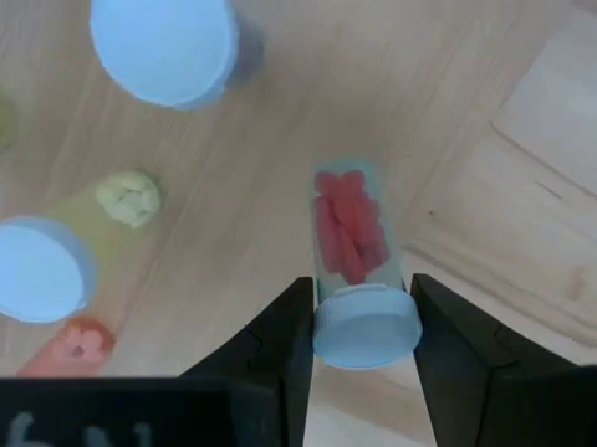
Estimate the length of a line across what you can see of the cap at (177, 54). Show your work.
Real span ≈ 2.6 cm
Endpoints: (98, 54), (236, 54)
Span in pixels = 236 − 98 = 138 px
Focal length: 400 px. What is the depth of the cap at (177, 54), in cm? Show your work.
Distance from the camera = focal length × real span / span in pixels = 400 × 2.6 / 138 = 7.5 cm
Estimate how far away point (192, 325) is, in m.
0.170
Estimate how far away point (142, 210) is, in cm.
14.7
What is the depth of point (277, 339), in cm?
7.0
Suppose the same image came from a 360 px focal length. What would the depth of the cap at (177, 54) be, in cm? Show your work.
Distance from the camera = focal length × real span / span in pixels = 360 × 2.6 / 138 = 6.8 cm
